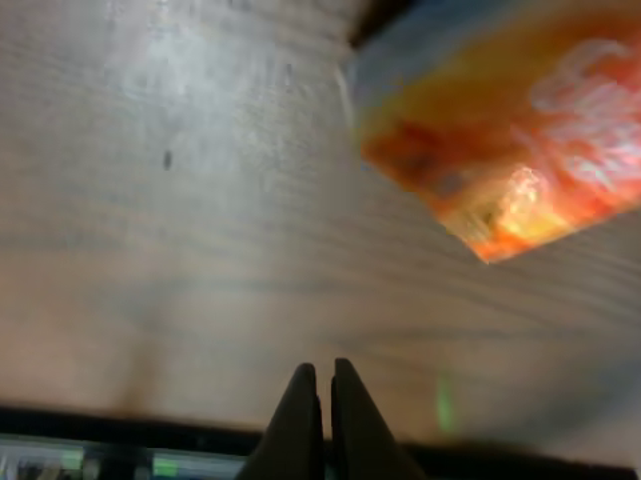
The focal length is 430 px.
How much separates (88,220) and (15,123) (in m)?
0.04

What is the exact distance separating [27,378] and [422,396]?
22.0cm

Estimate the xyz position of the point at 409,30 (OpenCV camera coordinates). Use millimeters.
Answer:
(17, -41, 85)

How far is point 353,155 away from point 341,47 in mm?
29

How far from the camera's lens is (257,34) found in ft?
0.28

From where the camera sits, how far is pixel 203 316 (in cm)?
17.8

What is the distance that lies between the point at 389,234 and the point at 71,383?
8.14 inches

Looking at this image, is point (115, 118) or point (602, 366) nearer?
point (115, 118)

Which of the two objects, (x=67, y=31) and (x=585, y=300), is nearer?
(x=67, y=31)

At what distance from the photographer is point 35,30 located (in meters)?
0.09

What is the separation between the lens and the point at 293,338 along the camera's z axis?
0.19 metres

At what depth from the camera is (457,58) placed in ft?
0.29

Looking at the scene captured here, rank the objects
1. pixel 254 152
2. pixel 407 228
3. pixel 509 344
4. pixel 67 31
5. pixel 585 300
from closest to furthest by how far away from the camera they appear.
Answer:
1. pixel 67 31
2. pixel 254 152
3. pixel 407 228
4. pixel 585 300
5. pixel 509 344

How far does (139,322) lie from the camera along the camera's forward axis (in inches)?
7.19

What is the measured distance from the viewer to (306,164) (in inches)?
4.47

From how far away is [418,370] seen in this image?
0.22m

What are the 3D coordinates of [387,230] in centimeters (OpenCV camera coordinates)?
(2.1, -0.3, 13.5)
